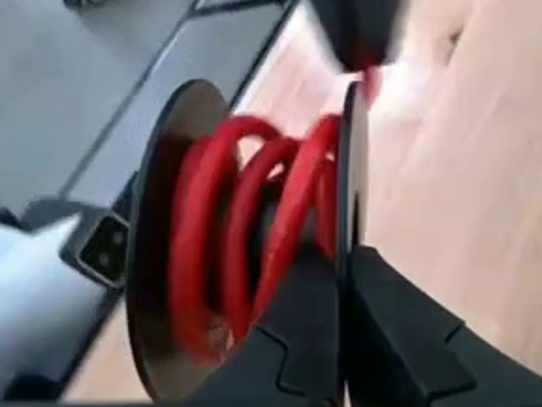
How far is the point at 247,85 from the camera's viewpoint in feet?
1.723

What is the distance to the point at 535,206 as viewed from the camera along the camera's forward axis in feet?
0.986

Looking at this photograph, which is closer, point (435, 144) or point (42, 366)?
point (435, 144)

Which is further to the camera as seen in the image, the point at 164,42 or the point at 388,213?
the point at 164,42

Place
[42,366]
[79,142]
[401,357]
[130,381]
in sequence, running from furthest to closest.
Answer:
[79,142] > [42,366] > [130,381] > [401,357]

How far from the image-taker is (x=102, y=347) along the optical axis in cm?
43.4

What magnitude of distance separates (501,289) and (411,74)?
0.582ft

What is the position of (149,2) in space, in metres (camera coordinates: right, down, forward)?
(-0.622, -1.030, 3.082)

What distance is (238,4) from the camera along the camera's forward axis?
2482 mm

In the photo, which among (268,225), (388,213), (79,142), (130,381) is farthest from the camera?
(79,142)

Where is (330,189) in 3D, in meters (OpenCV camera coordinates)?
(0.011, -0.003, 0.109)

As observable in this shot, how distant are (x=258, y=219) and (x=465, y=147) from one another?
0.841 ft

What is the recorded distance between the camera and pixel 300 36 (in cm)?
51.9

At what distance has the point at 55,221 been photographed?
2242 millimetres

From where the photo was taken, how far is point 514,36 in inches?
14.71

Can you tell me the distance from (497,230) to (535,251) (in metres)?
0.022

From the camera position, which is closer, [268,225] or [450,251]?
[268,225]

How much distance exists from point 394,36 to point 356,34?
0.033 feet

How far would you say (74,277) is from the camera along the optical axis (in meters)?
0.611

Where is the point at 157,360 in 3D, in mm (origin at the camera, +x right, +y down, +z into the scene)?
(-21, 29, 116)

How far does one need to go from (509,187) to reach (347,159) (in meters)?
0.237

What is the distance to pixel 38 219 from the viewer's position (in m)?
2.321

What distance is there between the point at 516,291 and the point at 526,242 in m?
0.026
